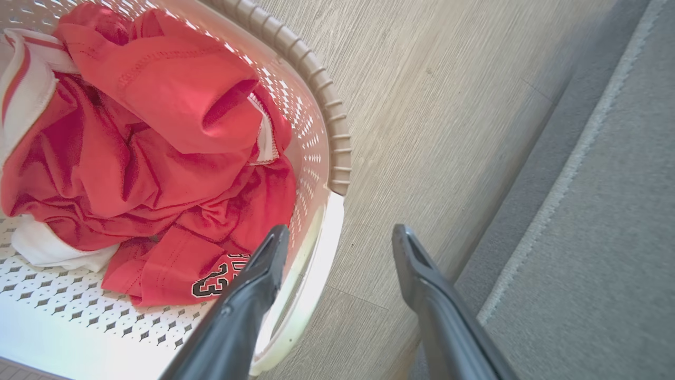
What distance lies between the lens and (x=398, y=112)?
0.28 meters

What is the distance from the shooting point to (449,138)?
0.950 feet

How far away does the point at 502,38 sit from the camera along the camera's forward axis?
0.27 metres

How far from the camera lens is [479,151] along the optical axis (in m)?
0.29

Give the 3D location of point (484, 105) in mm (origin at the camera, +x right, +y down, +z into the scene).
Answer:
(163, -91, 283)

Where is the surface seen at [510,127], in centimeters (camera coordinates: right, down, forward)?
(19.7, -6.9, 29.1)

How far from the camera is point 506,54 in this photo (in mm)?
272

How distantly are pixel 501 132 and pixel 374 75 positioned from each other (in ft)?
0.52

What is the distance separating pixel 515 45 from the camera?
27.1 cm

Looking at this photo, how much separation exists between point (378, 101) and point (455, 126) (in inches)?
3.59

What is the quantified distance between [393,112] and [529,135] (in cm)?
16.4

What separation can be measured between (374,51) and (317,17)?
2.60 inches

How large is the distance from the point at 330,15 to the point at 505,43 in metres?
0.19

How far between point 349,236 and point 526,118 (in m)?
0.24

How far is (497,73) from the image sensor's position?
27.6 centimetres

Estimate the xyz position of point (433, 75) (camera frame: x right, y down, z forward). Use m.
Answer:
(0.103, -0.119, 0.273)

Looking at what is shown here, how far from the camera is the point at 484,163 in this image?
0.30m

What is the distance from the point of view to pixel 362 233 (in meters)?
0.31
